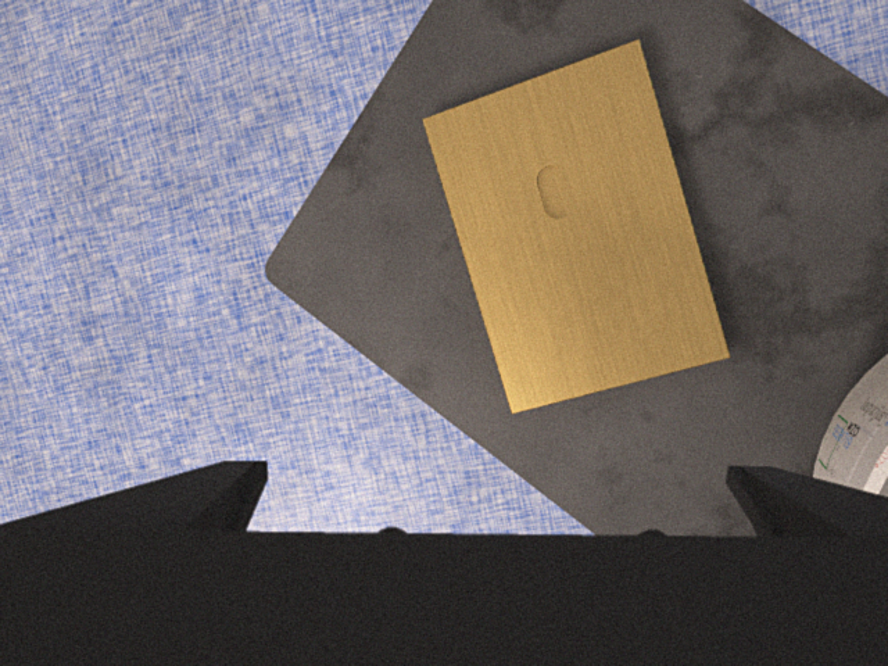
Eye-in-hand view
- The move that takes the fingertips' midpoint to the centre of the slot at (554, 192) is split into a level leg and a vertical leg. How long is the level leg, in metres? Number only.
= 0.067
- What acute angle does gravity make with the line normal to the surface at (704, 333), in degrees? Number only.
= 0
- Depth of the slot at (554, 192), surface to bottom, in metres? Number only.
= 0.003
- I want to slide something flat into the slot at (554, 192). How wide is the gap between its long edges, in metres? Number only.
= 0.013
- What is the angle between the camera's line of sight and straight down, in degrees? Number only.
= 15
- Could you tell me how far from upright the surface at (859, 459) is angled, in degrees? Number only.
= 1
